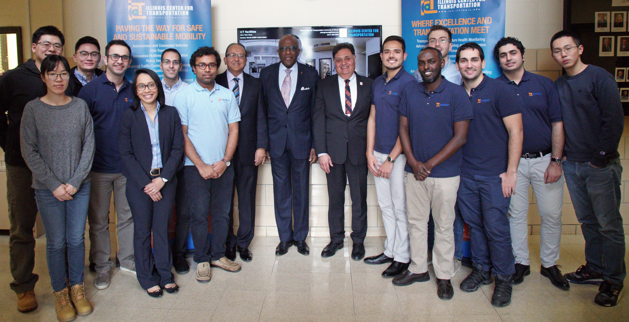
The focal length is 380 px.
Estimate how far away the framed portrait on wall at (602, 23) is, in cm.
338.3
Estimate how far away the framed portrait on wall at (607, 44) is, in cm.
339.8
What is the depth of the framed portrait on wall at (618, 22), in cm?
336.7
